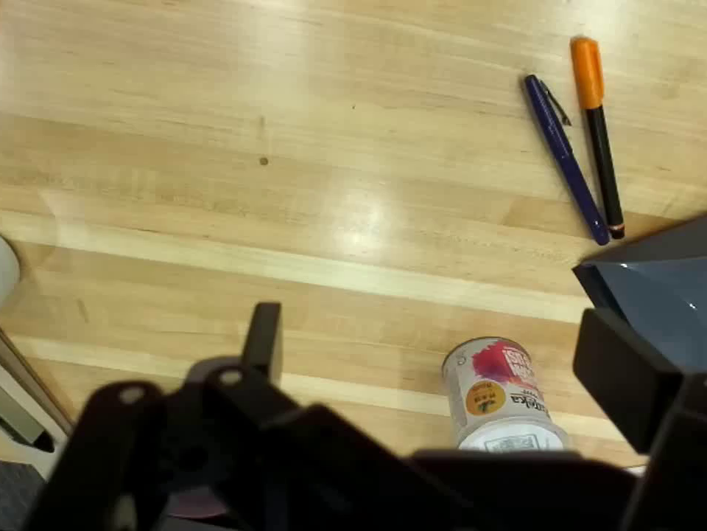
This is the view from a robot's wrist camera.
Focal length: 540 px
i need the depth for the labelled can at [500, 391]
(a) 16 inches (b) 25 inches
a
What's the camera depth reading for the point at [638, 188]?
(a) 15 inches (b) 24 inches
a
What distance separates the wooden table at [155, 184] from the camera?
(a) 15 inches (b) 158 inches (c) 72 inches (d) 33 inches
a
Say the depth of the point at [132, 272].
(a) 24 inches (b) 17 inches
b
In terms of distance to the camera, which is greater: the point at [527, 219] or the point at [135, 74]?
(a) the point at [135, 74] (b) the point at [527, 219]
b
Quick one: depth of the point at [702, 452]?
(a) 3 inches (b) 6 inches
a
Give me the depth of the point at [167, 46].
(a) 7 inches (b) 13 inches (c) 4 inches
b
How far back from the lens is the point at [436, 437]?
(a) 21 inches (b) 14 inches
a
